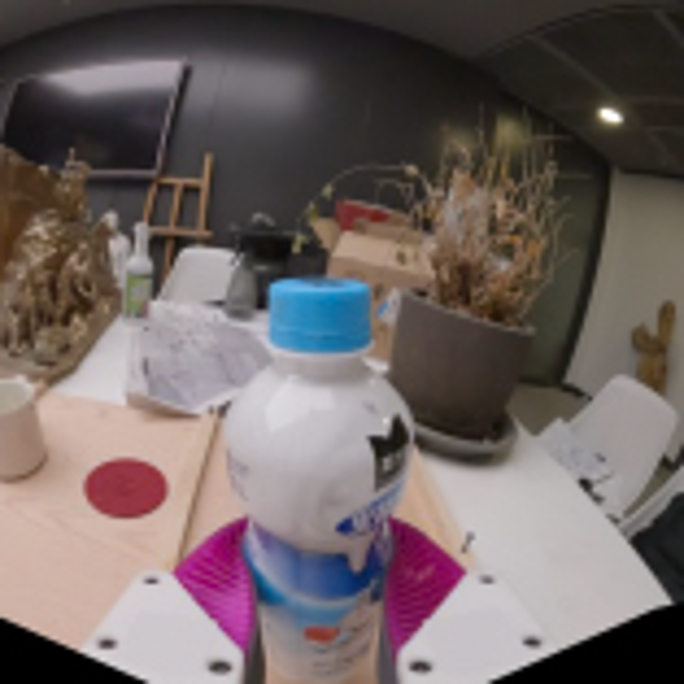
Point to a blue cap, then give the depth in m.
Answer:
(320,315), 0.089 m

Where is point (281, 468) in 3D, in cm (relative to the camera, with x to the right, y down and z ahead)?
(-1.4, 3.0, 8.6)

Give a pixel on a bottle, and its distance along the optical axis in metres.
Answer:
(320, 498), 0.085 metres

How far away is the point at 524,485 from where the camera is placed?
0.478m

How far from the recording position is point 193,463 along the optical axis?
35.7 centimetres

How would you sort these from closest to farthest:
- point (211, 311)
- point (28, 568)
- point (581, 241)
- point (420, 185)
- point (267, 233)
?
point (28, 568) < point (211, 311) < point (267, 233) < point (420, 185) < point (581, 241)

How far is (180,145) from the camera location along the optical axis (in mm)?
2158

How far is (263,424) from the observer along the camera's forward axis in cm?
9.1

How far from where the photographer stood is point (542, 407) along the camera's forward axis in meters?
3.039

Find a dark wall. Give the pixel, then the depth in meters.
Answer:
(267, 106), 2.210 meters

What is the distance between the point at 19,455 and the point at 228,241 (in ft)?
7.756

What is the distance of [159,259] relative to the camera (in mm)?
2354

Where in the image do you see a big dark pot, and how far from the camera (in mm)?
(459, 368), 505 mm

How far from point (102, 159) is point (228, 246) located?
3.751ft

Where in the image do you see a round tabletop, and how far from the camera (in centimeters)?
(128, 490), 31.0 centimeters

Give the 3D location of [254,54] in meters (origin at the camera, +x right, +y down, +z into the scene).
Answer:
(-0.569, -2.064, 2.049)

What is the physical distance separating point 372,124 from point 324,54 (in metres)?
0.673

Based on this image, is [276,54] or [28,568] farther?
[276,54]

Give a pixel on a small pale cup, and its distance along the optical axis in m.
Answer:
(10,429), 0.247 m

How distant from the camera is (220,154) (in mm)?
2245

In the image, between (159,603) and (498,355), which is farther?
(498,355)

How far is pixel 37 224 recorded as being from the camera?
53.0cm

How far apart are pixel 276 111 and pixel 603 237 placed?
3557 millimetres
